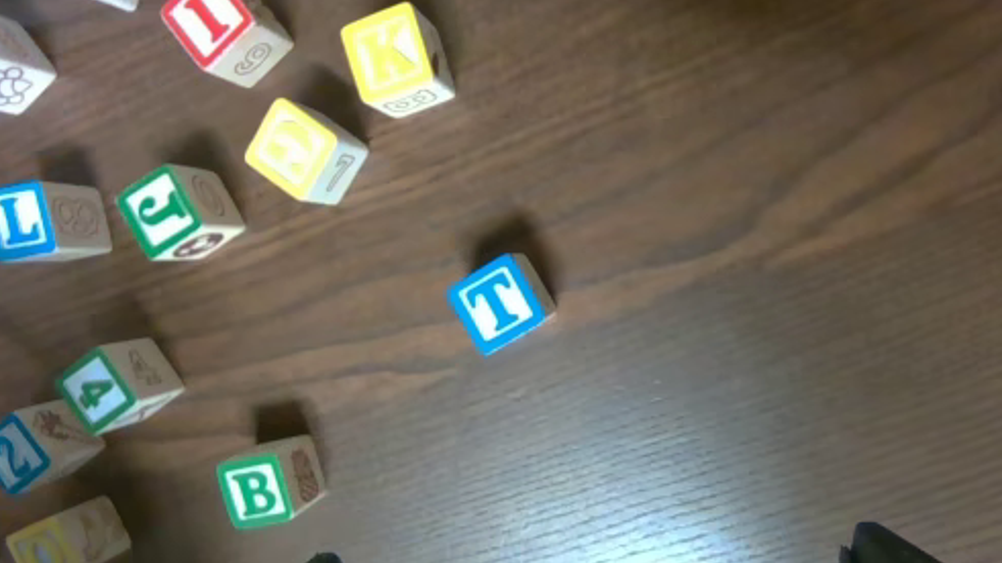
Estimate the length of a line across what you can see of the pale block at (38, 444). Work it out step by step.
Physical size ≈ 3.4 cm
Edges: (16, 413), (60, 476)
Size in pixels = √((60 - 16)² + (476 - 413)²) = 77 px
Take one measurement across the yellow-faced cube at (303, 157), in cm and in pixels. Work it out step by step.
Physical size ≈ 3.3 cm
Edges: (283, 191), (326, 119)
Size in pixels = √((326 - 283)² + (191 - 119)²) = 84 px
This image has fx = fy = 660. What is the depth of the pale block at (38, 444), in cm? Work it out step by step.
Distance from the camera = focal length × physical size / size in pixels = 660 × 3.4 / 77 = 29.1 cm
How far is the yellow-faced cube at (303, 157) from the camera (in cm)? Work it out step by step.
Distance from the camera = focal length × physical size / size in pixels = 660 × 3.3 / 84 = 25.9 cm
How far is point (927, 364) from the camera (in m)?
0.272
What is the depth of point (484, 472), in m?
0.302
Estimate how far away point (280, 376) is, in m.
0.308
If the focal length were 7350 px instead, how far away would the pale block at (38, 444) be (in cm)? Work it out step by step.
Distance from the camera = focal length × physical size / size in pixels = 7350 × 3.4 / 77 = 324.5 cm
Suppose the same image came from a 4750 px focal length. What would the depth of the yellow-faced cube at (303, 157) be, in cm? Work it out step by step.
Distance from the camera = focal length × physical size / size in pixels = 4750 × 3.3 / 84 = 186.6 cm
